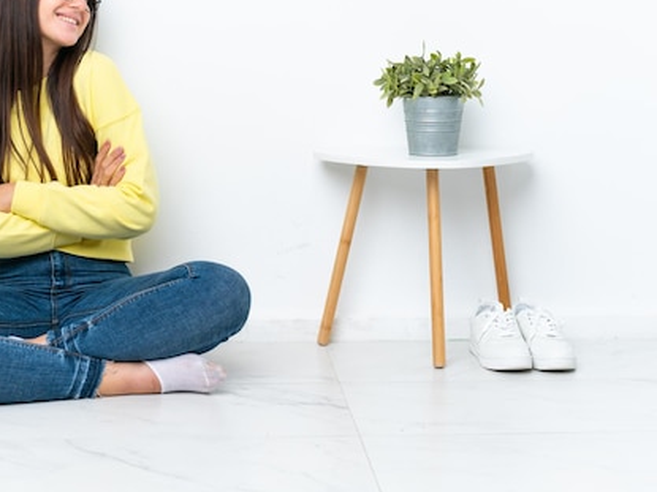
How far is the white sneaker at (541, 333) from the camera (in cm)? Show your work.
Edge pixels: (534, 305), (558, 372)
Physical size across the view ≈ 11.3 cm
Size in pixels = √((558 − 534)² + (372 − 305)²) = 71 px
Focal length ≈ 1220 px
Depth = focal length × physical size ÷ size in pixels = 1220 × 11.3 ÷ 71 = 194.2 cm
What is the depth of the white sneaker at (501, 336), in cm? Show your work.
Edge pixels: (497, 302), (497, 371)
Physical size across the view ≈ 11.1 cm
Size in pixels = 371 − 302 = 69 px
Depth = focal length × physical size ÷ size in pixels = 1220 × 11.1 ÷ 69 = 196.3 cm
